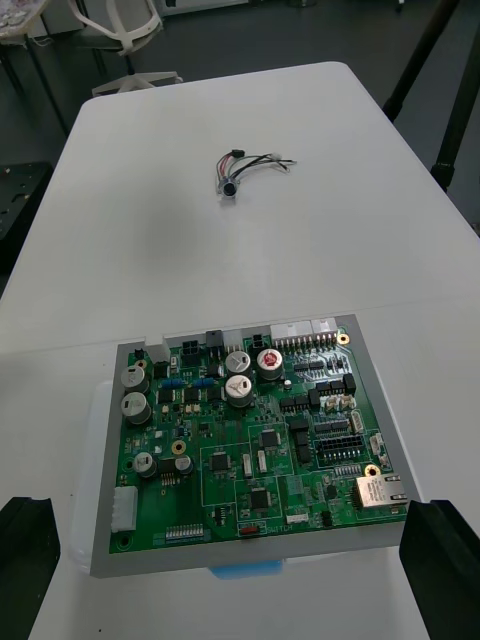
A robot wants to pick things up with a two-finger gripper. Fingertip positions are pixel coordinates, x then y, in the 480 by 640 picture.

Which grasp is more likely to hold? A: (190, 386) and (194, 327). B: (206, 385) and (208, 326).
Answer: A

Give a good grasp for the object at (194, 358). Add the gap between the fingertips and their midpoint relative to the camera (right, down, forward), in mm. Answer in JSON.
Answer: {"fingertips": [[189, 328], [197, 386]], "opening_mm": 54, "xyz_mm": [-31, 26, 300]}

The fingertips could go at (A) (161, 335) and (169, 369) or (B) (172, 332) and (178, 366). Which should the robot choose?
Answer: A

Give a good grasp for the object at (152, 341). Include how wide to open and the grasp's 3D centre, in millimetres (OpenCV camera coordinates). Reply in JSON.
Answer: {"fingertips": [[156, 332], [164, 376]], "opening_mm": 43, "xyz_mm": [-57, 25, 302]}

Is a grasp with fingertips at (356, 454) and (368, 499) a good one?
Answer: No

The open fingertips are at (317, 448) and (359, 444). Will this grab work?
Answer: No

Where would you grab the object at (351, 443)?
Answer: [[337, 423], [345, 469]]

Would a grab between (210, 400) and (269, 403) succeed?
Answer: Yes

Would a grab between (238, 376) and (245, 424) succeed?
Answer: No

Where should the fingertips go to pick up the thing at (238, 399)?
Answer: [[217, 410], [265, 389]]

